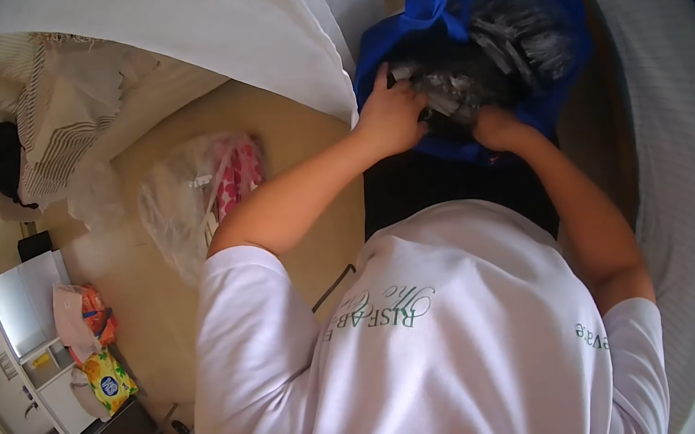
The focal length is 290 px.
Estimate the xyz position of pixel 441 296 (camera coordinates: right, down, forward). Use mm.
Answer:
(66, 54, 186)

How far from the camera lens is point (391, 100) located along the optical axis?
368 millimetres

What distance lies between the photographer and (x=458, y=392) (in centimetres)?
14.9

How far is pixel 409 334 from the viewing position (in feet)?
0.578

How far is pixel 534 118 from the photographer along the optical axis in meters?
0.312

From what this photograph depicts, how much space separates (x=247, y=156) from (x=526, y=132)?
650 millimetres

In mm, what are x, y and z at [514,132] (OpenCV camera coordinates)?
(220, -114, 318)

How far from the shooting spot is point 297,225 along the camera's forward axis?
12.90 inches

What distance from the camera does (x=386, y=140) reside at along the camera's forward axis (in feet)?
1.183

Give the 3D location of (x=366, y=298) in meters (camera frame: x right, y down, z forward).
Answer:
(0.015, 0.060, 0.206)

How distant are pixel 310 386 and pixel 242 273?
131 millimetres

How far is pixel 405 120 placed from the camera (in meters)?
0.369

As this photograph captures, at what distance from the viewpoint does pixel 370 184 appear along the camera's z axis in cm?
84.1

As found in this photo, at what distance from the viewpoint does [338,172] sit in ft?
1.109
